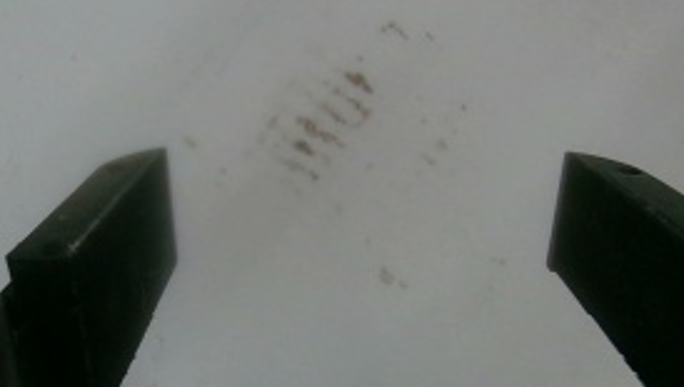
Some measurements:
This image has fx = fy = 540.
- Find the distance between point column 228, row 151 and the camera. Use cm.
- 28.5 centimeters
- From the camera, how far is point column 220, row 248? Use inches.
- 11.3 inches
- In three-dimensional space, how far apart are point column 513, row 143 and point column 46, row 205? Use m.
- 0.251 meters
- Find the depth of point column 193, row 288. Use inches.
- 11.3 inches
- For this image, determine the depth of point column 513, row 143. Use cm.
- 28.7 centimeters
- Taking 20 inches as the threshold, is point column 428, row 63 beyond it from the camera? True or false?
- False
